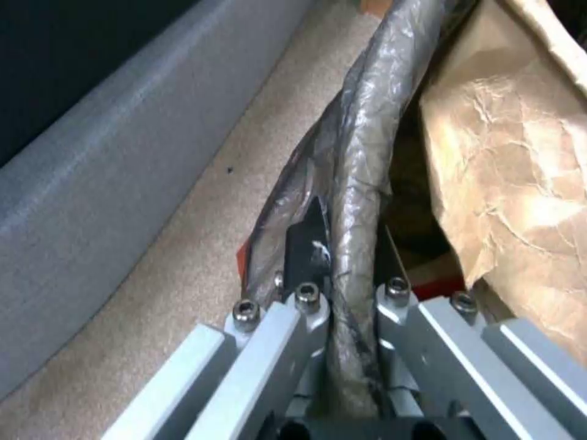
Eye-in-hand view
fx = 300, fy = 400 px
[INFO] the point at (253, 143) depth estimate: 50.2 centimeters
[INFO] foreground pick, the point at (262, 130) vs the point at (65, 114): the point at (65, 114)
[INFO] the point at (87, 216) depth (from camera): 29.3 centimeters
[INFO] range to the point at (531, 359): 7.1 centimeters
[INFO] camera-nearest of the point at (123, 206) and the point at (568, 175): the point at (568, 175)
